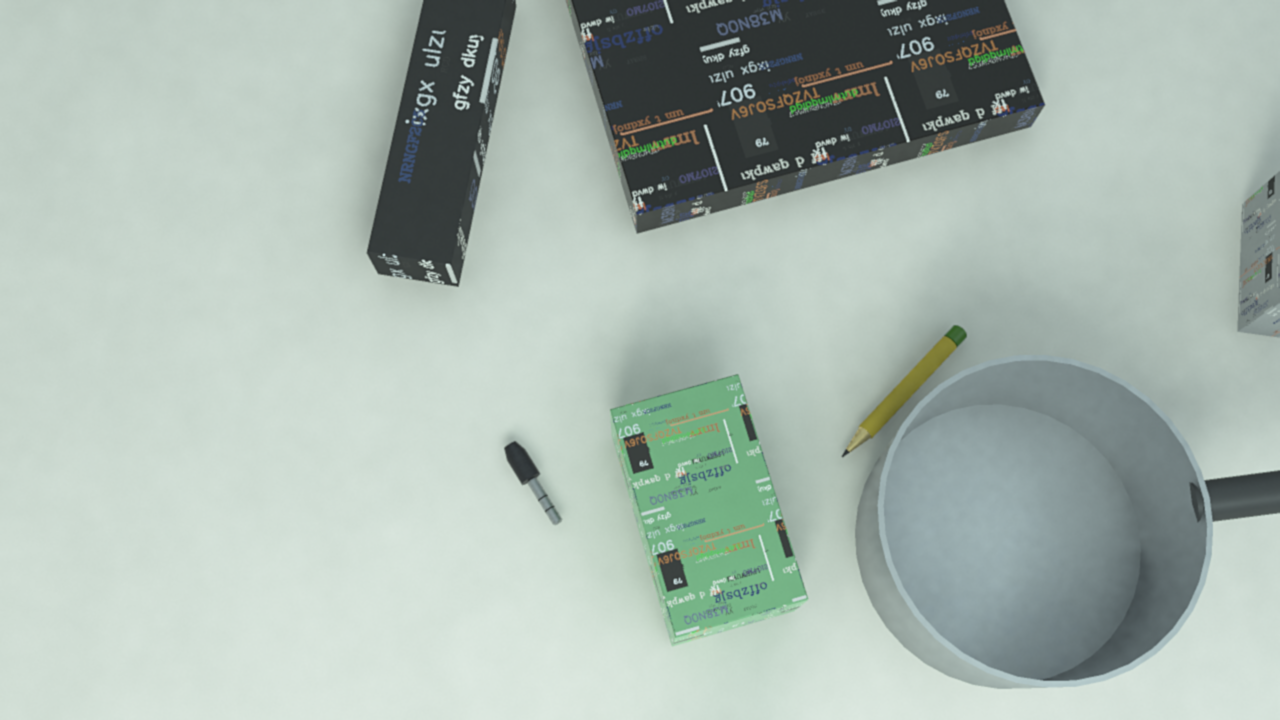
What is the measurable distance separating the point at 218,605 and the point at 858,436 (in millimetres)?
376

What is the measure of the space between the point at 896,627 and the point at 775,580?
8.4 cm

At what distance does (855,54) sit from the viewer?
0.861 m

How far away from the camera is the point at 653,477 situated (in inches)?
29.84

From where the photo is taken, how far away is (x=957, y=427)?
83.3 centimetres

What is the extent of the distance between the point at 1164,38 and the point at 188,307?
2.047 ft

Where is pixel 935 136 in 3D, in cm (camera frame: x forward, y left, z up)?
(85.2, -17.5, 13.3)

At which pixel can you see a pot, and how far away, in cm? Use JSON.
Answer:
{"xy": [1041, 525], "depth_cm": 81.9}

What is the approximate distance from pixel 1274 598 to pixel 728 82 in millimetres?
431

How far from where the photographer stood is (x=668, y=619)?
2.475 ft

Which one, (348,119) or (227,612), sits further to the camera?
(348,119)

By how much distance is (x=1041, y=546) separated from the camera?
816 millimetres

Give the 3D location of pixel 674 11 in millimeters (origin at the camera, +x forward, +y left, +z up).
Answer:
(868, -21, 211)

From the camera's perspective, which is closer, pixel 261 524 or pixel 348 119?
pixel 261 524

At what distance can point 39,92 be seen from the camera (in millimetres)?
890

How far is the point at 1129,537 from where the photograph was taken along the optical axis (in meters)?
0.817

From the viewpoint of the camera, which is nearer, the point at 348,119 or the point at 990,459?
the point at 990,459

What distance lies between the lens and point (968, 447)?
2.724ft

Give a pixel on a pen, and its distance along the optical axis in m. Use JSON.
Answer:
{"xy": [907, 387], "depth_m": 0.833}
